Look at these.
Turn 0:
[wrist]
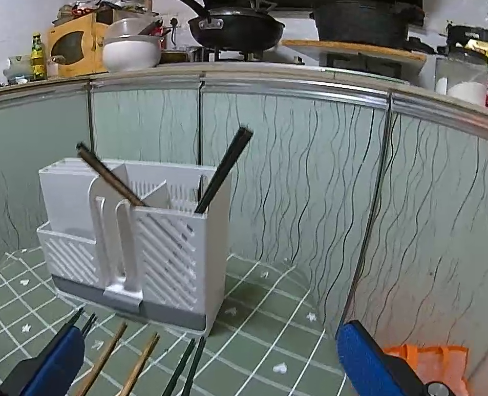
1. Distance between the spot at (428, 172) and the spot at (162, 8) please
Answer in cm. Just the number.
142.1
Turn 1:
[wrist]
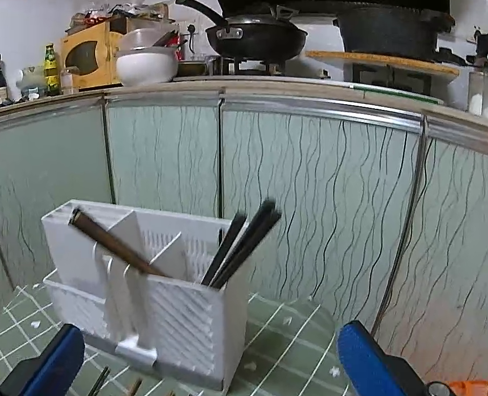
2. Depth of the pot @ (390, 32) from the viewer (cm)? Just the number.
65.3
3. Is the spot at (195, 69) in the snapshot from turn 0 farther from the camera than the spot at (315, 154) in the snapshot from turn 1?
yes
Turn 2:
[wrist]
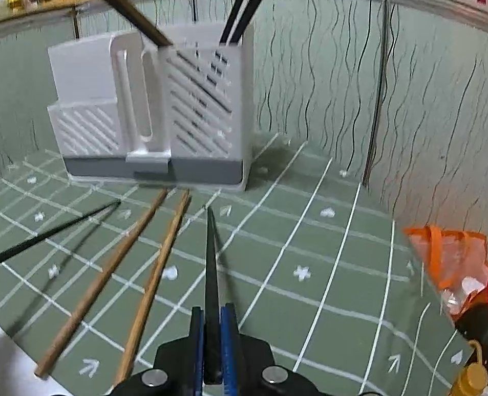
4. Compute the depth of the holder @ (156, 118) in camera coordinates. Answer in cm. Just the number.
32.0
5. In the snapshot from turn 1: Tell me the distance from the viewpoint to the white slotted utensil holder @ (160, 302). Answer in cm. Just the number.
26.6
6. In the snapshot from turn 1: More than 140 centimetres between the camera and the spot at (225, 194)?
no
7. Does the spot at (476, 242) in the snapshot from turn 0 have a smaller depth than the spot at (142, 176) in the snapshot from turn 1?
yes
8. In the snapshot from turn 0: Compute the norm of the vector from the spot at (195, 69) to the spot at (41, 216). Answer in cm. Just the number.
65.6
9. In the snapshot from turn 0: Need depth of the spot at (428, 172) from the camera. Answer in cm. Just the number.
55.2
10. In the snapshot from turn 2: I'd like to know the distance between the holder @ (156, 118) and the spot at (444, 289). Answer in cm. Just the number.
61.9
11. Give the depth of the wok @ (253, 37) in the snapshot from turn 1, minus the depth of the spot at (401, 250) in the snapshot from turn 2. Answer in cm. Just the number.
54.9
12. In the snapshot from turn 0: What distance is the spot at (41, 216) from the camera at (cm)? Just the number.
86.2
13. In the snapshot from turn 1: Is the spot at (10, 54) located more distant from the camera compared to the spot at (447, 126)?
yes
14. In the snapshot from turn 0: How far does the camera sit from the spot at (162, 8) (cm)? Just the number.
134.9
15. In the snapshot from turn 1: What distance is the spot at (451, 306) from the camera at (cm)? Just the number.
53.0
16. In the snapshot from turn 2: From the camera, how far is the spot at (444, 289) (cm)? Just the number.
54.1
